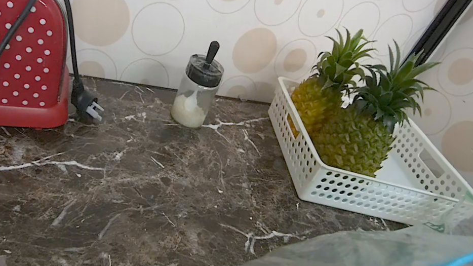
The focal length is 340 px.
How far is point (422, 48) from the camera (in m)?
0.841
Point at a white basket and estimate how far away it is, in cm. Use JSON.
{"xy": [419, 191], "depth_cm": 54.7}
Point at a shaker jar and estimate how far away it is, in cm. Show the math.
Pixel: (203, 71)
Edge pixels: (185, 125), (214, 41)
Size in pixels = √((214 - 185)² + (125 - 41)²) = 89 px
True size ≈ 15.1 cm
Depth = focal length × true size / size in pixels = 340 × 15.1 / 89 = 57.7 cm
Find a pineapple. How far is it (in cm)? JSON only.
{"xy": [355, 138], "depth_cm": 54.3}
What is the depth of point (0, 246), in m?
0.349
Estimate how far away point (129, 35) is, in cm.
65.1
